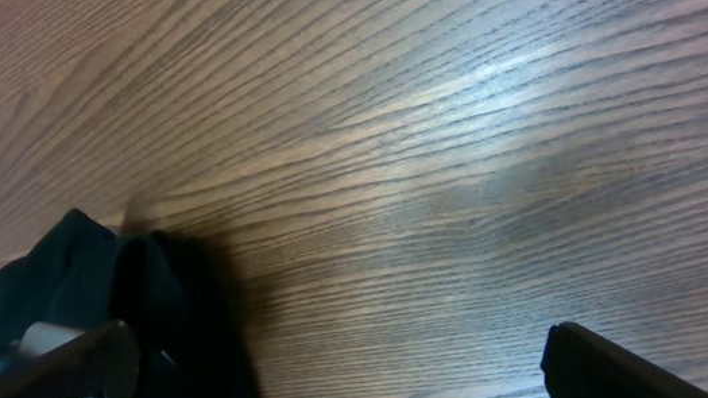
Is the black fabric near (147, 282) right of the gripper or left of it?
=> Left.
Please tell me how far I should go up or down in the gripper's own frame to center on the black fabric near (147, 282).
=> 3.5 inches down.
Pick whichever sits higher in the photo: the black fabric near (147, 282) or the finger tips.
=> The black fabric near (147, 282).
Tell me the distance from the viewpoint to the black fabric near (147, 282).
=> Roughly 10.2 inches.
